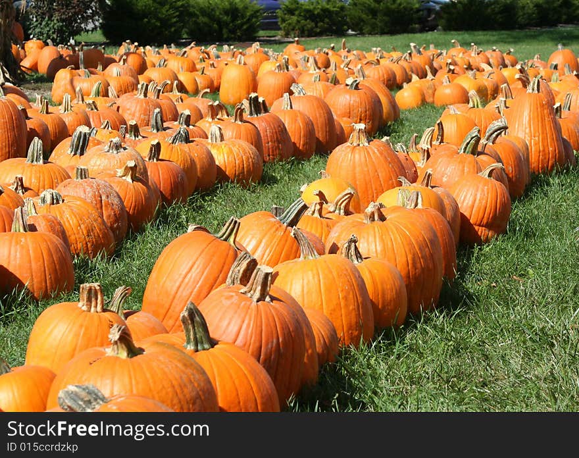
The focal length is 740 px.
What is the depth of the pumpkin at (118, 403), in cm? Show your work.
Edges: (49, 410), (173, 410)
Real size ≈ 33.8 cm
Apparent size = 173 - 49 = 124 px
Depth = focal length * real size / apparent size = 740 * 33.8 / 124 = 201.7 cm
